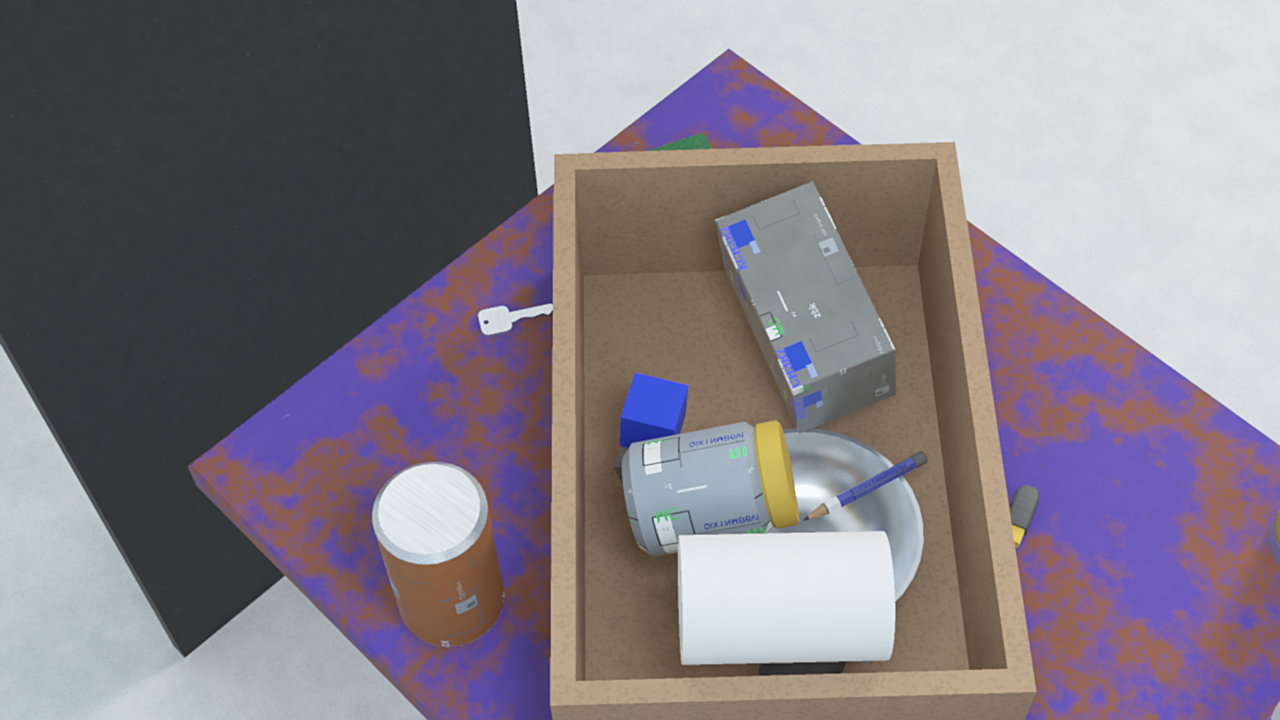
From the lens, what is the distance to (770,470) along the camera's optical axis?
1048 mm

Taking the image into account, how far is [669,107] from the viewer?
1.366m

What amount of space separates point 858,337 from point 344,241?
0.698 meters

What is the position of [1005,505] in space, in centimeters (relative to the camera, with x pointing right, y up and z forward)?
(20.8, -8.3, 104.2)

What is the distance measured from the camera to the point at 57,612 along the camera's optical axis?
6.410 ft

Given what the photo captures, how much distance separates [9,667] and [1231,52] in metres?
1.642

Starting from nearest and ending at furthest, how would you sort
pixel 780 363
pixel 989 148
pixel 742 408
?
pixel 780 363 < pixel 742 408 < pixel 989 148

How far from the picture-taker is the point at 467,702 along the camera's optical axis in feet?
3.651

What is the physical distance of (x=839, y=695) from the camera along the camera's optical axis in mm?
982

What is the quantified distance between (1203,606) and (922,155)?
0.333 m

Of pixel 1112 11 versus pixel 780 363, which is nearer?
pixel 780 363

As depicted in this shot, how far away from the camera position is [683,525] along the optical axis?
3.466 ft

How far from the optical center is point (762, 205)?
45.27 inches

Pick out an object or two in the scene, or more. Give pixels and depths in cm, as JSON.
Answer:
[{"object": "box", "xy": [807, 307], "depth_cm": 111.8}, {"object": "mug", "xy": [785, 597], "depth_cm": 96.0}]

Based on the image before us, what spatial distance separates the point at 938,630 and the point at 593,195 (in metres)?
0.356

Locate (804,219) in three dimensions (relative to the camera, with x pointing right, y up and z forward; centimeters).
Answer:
(10.2, 8.7, 114.2)

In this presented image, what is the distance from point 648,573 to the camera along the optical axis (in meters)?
1.154

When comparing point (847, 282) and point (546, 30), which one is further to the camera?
point (546, 30)
